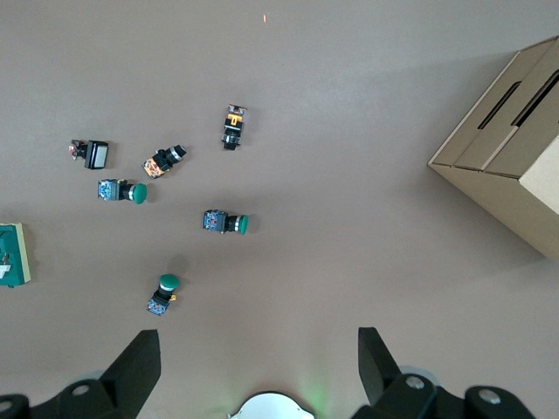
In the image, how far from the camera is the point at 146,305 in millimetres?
685

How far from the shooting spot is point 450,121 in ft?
1.98

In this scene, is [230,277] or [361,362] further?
[230,277]

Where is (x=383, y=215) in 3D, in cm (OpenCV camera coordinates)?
(19.2, 0.8, 64.2)

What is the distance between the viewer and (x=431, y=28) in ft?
1.88

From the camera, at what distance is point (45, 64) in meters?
0.59

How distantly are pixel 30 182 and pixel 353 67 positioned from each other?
0.64 m

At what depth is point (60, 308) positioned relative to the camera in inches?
27.10

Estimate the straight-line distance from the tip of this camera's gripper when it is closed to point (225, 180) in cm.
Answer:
49.0

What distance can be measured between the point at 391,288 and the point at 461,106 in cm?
36.3

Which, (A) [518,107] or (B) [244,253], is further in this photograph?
(B) [244,253]

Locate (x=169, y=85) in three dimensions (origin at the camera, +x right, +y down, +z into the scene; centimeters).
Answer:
(-19.8, -22.2, 59.7)

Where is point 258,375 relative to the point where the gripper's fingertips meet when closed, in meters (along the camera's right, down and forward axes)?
(-0.039, 0.291, 0.552)

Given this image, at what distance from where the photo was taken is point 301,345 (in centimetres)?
69.9

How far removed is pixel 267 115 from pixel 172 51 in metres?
0.20

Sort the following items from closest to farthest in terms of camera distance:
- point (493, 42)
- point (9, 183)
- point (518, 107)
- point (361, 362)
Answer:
point (361, 362) → point (518, 107) → point (493, 42) → point (9, 183)

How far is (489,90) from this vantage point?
585 mm

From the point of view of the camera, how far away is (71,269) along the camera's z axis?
0.67 m

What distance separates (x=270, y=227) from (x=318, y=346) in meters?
0.27

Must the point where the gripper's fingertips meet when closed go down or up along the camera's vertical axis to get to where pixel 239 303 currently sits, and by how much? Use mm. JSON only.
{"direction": "down", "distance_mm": 127}

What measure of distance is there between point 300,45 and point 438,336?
2.062ft

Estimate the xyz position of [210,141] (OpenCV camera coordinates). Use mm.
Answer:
(-131, -126, 616)

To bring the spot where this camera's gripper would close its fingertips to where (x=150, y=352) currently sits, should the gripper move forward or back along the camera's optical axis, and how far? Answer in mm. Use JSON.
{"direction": "back", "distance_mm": 25}

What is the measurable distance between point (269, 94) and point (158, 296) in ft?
1.43

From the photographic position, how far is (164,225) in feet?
2.13

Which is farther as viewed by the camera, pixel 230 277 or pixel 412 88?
pixel 230 277

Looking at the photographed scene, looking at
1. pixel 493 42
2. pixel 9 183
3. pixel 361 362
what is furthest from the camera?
pixel 9 183
